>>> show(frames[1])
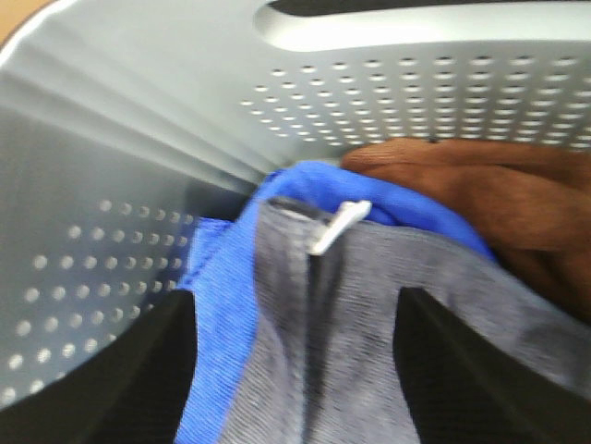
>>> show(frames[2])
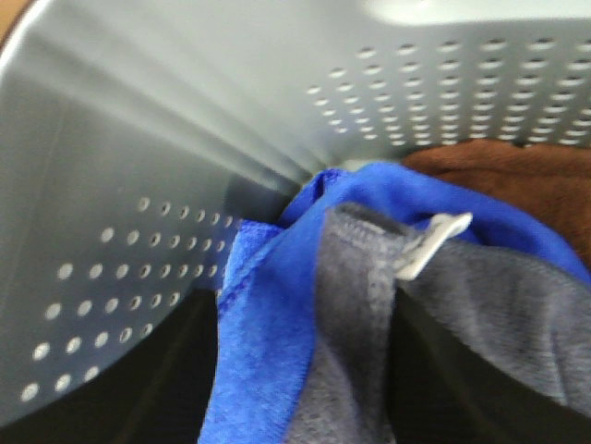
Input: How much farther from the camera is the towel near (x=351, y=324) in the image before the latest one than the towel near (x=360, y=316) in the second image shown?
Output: 0.043 m.
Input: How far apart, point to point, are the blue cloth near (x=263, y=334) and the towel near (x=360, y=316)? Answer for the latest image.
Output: 0.036 m.
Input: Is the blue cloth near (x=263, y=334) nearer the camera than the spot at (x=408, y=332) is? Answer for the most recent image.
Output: No.
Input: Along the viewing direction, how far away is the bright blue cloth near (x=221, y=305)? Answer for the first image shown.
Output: 0.176 m.
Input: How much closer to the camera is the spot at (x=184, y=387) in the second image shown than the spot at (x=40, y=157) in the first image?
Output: 0.041 m.
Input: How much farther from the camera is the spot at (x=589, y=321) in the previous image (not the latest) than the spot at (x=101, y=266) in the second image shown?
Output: 0.046 m.
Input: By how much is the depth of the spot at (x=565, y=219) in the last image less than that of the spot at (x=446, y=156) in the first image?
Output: 0.034 m.
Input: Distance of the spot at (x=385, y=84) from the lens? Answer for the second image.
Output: 0.135 m.
